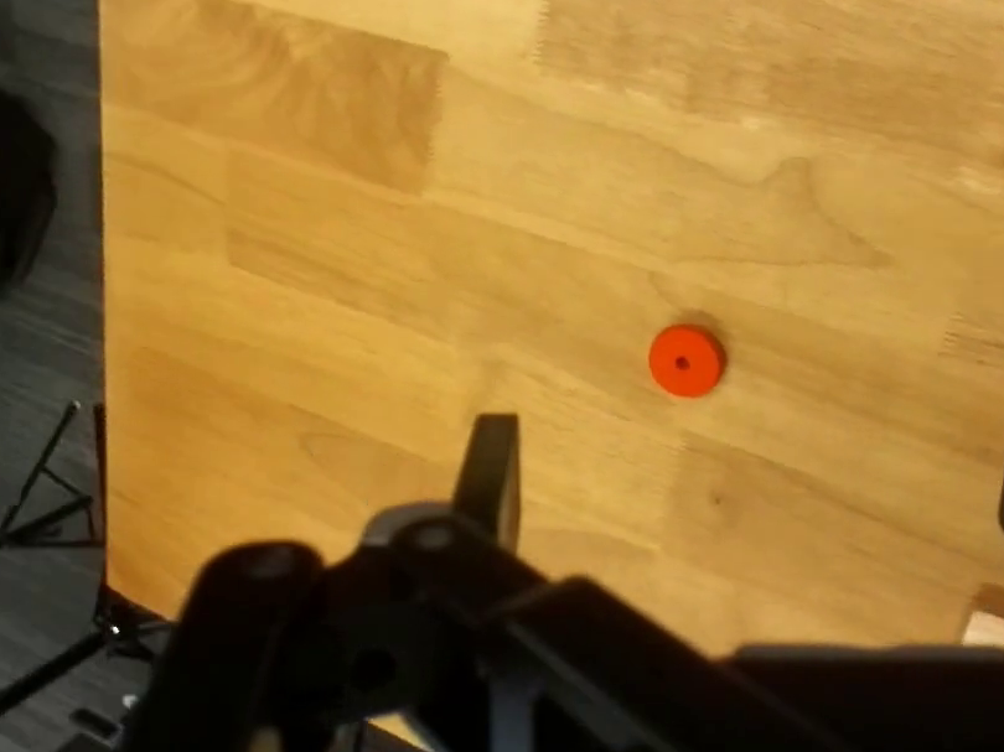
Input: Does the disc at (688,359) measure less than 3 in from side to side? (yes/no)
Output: Yes
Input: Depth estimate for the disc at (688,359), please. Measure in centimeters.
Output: The depth is 44.3 cm.
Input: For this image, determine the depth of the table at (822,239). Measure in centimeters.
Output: 41.1 cm, roughly.
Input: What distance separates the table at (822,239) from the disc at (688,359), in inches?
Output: ~3.4 in
